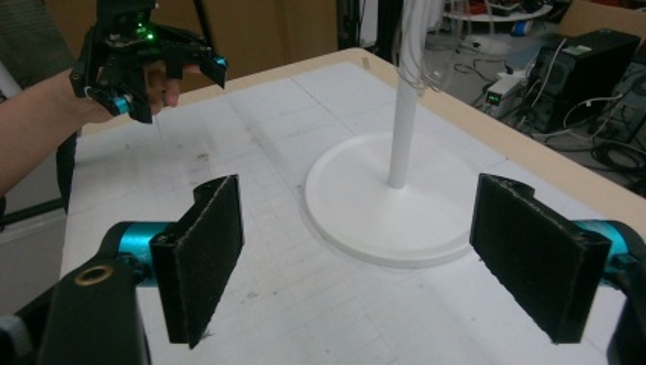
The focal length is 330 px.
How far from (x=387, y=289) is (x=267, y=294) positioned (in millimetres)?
106

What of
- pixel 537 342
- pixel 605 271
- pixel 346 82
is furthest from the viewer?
pixel 346 82

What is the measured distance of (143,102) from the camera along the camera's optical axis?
30.5 centimetres

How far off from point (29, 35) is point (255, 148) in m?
2.974

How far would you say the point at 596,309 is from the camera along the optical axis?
0.261 meters

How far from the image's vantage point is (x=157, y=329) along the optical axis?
0.907 feet

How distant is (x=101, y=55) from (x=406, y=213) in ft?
1.124

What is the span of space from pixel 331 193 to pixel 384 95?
0.263 meters

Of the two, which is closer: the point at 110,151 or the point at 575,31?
the point at 110,151

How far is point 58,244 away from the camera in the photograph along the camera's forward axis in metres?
1.216

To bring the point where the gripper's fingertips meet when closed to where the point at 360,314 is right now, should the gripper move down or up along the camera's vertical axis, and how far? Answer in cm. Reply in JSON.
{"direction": "down", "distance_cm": 10.3}

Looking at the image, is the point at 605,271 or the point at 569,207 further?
the point at 569,207

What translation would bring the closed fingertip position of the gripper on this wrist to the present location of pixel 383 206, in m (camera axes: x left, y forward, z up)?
(-0.055, 0.238, -0.019)

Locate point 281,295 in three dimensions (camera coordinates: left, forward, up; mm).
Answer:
(37, 292, -101)

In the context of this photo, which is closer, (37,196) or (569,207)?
(569,207)

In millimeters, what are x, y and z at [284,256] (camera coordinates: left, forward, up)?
(38, 324, -73)

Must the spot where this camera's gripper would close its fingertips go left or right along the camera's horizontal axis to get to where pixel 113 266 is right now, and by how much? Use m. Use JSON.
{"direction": "left", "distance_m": 0.048}

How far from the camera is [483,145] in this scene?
0.433 m

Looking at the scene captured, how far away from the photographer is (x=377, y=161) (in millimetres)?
408

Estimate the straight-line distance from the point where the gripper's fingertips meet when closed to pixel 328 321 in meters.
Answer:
0.192

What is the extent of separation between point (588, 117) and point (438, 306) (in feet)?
5.316

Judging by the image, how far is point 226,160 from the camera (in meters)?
0.450

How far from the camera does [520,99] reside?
1585 millimetres

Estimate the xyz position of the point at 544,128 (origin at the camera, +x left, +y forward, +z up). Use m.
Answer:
(-0.990, 1.467, 0.239)

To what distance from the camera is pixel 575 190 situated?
1.186ft

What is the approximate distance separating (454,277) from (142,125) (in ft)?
1.691

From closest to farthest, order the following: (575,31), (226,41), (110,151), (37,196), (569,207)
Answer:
1. (569,207)
2. (110,151)
3. (37,196)
4. (226,41)
5. (575,31)
